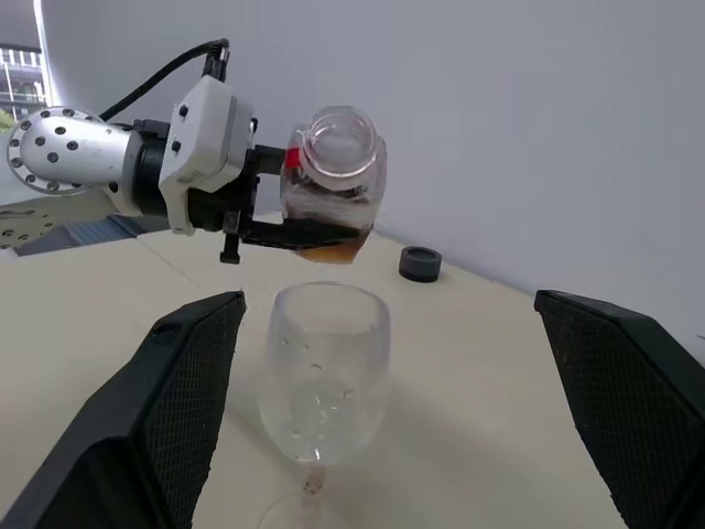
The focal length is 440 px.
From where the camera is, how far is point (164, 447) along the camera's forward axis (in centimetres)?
6.2

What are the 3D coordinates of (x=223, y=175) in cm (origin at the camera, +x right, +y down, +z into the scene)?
(-6.3, -4.7, 22.4)

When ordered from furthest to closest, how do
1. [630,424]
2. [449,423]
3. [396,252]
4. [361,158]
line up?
[396,252]
[449,423]
[361,158]
[630,424]

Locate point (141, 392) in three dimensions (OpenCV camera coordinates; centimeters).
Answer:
(-2.9, 1.8, 6.1)

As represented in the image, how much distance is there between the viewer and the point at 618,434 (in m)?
0.07

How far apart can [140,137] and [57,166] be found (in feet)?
0.15

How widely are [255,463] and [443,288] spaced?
39.1 centimetres

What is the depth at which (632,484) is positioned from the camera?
2.71 inches

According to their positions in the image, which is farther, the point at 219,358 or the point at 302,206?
the point at 302,206

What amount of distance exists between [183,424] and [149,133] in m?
0.23

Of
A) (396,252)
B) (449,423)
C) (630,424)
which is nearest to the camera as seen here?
(630,424)

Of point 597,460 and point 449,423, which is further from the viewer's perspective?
point 449,423

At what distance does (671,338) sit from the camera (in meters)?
0.07

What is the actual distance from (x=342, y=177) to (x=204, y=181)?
0.07 meters

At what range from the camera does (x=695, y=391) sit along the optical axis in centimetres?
6.1

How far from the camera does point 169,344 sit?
0.231 ft

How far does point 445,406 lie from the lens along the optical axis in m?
0.38

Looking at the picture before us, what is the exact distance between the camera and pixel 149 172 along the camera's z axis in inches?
9.74

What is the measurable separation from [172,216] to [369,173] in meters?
0.12

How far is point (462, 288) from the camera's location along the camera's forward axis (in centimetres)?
62.6

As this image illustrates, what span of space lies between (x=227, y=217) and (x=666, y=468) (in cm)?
23.0

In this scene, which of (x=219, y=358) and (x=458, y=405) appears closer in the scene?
(x=219, y=358)

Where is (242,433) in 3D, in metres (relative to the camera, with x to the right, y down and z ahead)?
(-0.076, 0.124, 0.319)
